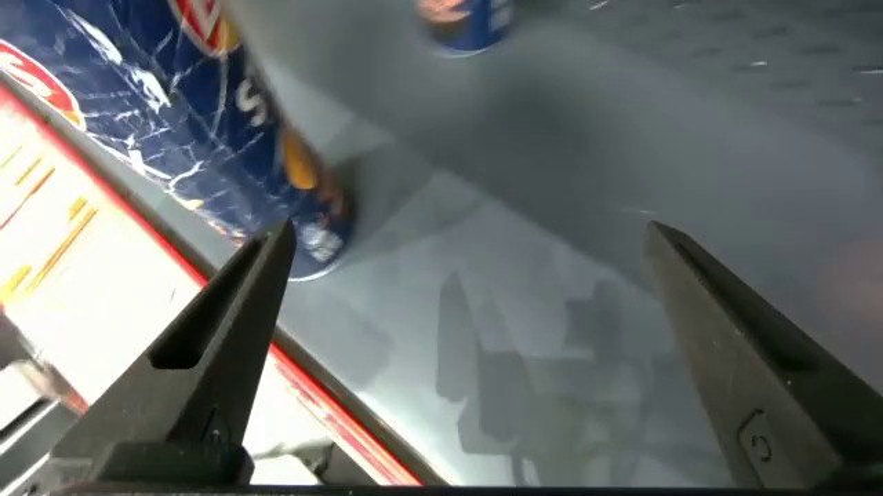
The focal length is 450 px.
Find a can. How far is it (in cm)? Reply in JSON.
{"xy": [467, 22], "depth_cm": 33.2}
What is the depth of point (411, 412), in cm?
24.9
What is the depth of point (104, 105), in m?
0.14
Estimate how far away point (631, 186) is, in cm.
28.6
